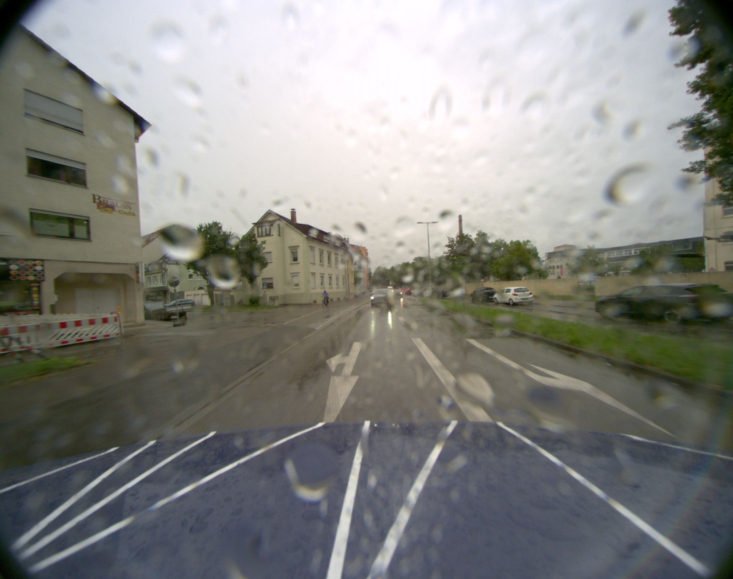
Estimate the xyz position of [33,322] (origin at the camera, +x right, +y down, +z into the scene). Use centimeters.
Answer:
(-1466, 132, 1129)

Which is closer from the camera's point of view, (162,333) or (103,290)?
(162,333)

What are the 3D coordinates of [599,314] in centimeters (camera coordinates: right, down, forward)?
(1130, 107, 1254)

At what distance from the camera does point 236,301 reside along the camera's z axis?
37.7 metres

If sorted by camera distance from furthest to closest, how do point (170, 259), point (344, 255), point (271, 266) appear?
1. point (170, 259)
2. point (344, 255)
3. point (271, 266)

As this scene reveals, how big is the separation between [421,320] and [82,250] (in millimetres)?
17744

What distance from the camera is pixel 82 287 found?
14376 millimetres

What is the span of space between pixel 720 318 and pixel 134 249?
87.9 ft

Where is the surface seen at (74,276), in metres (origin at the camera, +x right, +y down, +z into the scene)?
(-16.11, -0.88, 14.15)

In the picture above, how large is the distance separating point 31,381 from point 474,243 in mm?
56348

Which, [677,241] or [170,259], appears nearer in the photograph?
[170,259]

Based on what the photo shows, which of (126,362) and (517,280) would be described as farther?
(517,280)

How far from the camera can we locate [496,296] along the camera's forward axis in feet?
75.4

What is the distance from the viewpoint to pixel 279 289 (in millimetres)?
33621

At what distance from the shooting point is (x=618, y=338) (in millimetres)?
6819

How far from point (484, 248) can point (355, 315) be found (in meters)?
48.0

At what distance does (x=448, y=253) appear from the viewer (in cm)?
5439

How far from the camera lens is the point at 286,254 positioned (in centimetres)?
3461

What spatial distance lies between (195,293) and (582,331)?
2053 inches

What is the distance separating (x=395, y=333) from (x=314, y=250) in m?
28.2

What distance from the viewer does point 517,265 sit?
34036 mm

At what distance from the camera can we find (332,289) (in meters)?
40.4

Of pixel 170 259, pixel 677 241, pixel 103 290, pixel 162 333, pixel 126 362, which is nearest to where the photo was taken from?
pixel 126 362
